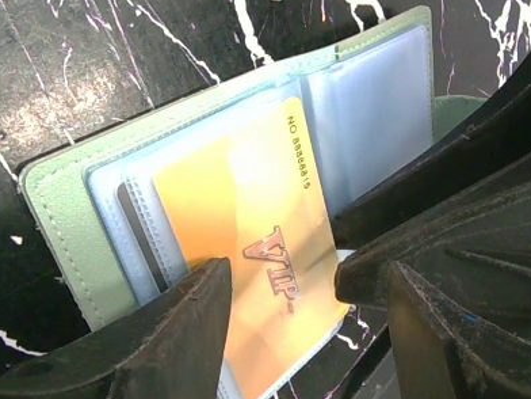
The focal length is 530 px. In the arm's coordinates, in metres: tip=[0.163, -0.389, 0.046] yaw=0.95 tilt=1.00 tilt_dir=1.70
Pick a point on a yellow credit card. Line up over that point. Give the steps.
Yellow credit card: pixel (243, 200)
Going straight down, the gripper lands at: (256, 258)
Offset right in the image ≈ -0.004 m
Offset up in the image ≈ 0.019 m
Image right, in the arm's axes = (cos(yaw), sin(yaw)) = (cos(0.95), sin(0.95)) = (0.582, 0.813)
Image up, in the arm's axes = (-sin(yaw), cos(yaw)) = (-0.813, 0.582)
Move = offset right × image right + offset up × image up = -0.004 × (0.582, 0.813) + 0.019 × (-0.813, 0.582) = (-0.018, 0.008) m
Goal = tip + move = (0.163, -0.389) + (-0.018, 0.008) = (0.145, -0.381) m
Length of the move = √((-0.018)² + 0.008²) = 0.01970 m
Lined up before moving (within 0.02 m)? 0.01970 < 0.02, so yes
